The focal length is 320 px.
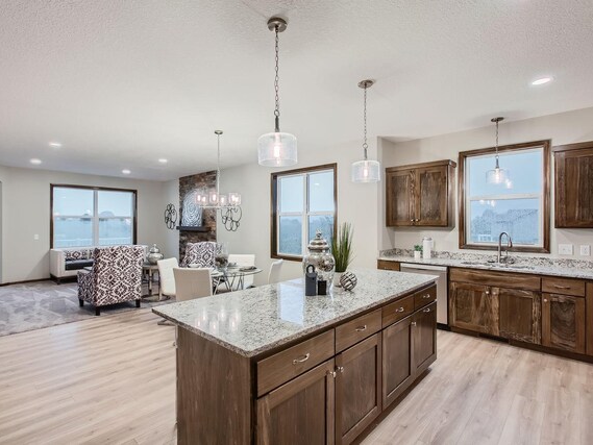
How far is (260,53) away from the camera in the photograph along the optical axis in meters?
2.36

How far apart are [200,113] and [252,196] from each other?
3085 mm

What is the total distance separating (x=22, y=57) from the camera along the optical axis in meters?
2.33

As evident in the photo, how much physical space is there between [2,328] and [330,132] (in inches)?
203

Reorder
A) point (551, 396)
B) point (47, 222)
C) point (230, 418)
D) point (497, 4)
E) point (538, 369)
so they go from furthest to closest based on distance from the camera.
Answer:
1. point (47, 222)
2. point (538, 369)
3. point (551, 396)
4. point (497, 4)
5. point (230, 418)

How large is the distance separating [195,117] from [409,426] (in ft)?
12.0

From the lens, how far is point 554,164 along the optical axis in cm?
370

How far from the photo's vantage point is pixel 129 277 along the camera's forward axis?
5098 mm

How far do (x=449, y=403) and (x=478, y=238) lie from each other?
2614 mm

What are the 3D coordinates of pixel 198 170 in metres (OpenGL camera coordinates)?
(-2.38, 1.26, -7.60)

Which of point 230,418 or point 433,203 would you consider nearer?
point 230,418

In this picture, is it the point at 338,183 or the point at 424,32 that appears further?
the point at 338,183

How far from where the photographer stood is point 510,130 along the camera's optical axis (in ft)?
13.6

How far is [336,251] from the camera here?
257cm

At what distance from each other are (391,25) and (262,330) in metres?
2.03

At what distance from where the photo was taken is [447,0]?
1.87m

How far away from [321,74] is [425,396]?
2.83 m

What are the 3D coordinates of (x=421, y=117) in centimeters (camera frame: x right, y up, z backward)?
(150, 127, -391)

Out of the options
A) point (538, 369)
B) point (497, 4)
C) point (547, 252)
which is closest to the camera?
point (497, 4)

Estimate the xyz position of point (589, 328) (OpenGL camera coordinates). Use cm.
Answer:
(288, -105, -328)

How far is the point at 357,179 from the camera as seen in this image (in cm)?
311

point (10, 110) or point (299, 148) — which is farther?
point (299, 148)

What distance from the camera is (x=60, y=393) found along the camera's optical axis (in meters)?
2.59
